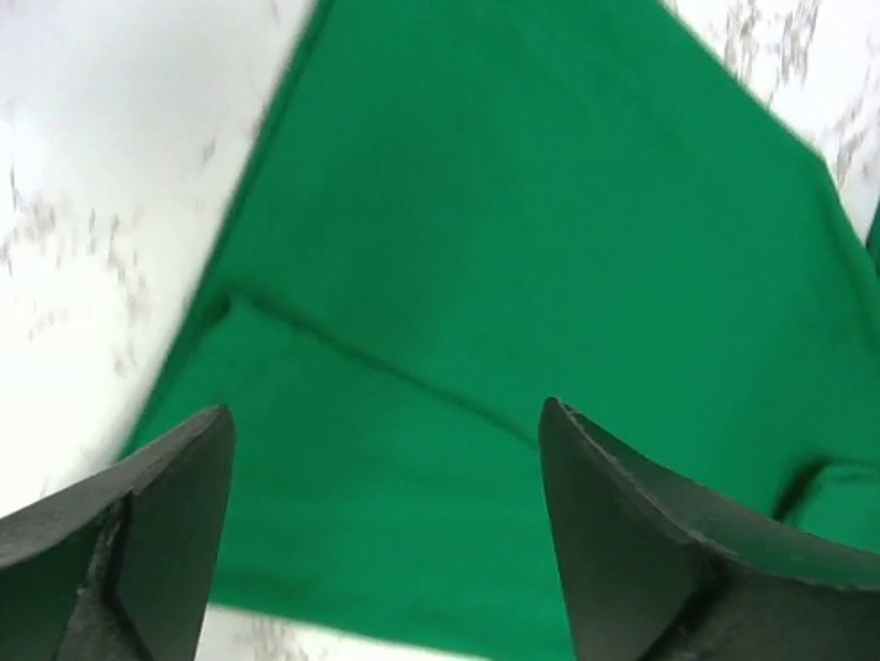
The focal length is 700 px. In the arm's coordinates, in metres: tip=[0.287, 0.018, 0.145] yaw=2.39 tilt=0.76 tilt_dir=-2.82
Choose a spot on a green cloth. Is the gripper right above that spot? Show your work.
Green cloth: pixel (513, 198)
Where the gripper would land: (245, 314)
Offset right in the image ≈ 0.120 m
Offset up in the image ≈ 0.041 m
Image right, in the arm's axes = (cos(yaw), sin(yaw)) = (cos(2.39), sin(2.39)) = (-0.731, 0.683)
Image up, in the arm's axes = (-sin(yaw), cos(yaw)) = (-0.683, -0.731)
Move = offset right × image right + offset up × image up = 0.120 × (-0.731, 0.683) + 0.041 × (-0.683, -0.731) = (-0.116, 0.052) m
Target = tip + move = (0.287, 0.018) + (-0.116, 0.052) = (0.171, 0.070) m
Distance to move = √((-0.116)² + 0.052²) = 0.127 m
Lined up (within 0.02 m)? 0.127 ≥ 0.02, so no
